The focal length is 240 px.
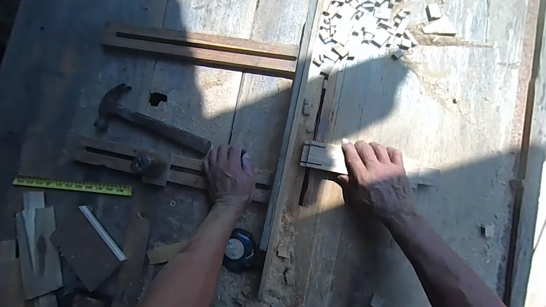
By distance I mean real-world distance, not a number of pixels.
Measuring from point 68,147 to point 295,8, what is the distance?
1.972 ft

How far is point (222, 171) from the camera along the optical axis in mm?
451

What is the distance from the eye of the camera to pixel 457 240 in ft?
1.472

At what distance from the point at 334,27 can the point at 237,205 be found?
0.419 metres

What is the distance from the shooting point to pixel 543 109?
462mm

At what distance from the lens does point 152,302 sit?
254 millimetres

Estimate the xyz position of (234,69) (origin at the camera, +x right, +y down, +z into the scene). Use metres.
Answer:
(-0.085, -0.186, 0.538)

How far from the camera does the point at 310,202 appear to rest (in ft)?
1.614

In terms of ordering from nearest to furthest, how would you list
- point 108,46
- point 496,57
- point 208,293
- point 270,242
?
point 208,293 → point 270,242 → point 496,57 → point 108,46

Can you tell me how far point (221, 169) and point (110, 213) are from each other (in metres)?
0.299

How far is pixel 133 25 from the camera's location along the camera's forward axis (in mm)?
567

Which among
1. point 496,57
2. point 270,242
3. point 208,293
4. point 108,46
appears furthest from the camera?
point 108,46

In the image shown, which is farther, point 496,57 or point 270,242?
point 496,57

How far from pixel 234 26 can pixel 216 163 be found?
1.054 feet

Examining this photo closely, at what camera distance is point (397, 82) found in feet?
1.630

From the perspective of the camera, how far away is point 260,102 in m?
0.523

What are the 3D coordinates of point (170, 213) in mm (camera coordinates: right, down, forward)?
(-222, 131, 526)

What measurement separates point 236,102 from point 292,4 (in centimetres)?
25.3

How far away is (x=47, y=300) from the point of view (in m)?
0.506

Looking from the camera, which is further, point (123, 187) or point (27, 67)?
point (27, 67)

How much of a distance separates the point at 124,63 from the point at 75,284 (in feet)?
1.668

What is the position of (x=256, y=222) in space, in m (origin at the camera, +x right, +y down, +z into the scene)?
(-0.035, 0.142, 0.497)

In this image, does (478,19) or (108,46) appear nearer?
(478,19)
